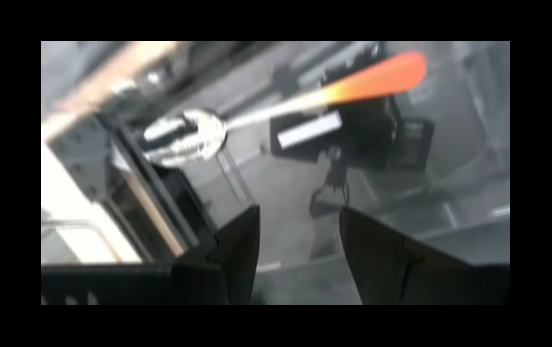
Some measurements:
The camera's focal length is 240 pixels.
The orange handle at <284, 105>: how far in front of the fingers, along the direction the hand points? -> 5.7 cm
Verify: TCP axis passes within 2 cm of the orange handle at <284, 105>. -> no
